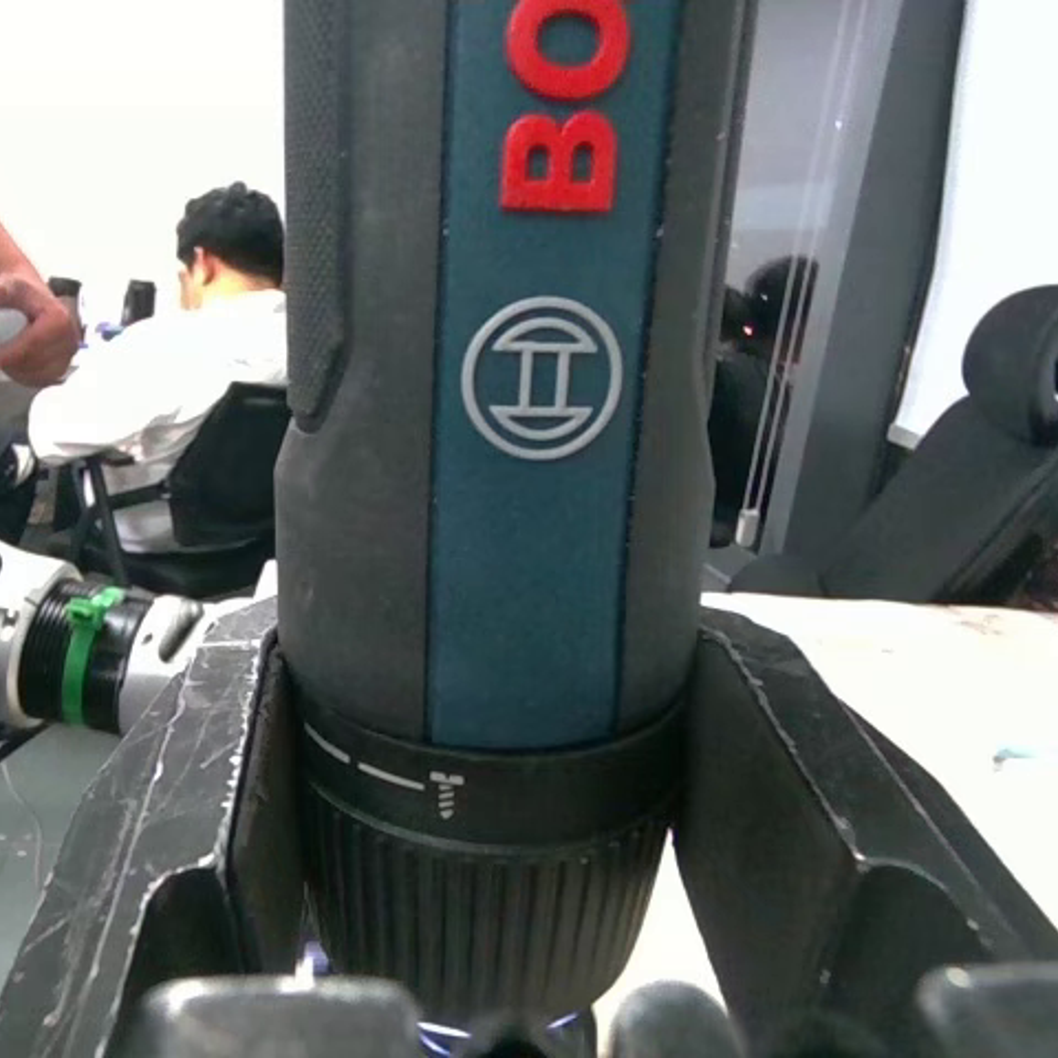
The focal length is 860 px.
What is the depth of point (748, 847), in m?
0.069
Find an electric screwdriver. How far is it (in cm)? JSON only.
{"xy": [510, 166], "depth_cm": 5.9}
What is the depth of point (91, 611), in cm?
32.7
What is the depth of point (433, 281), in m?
0.061
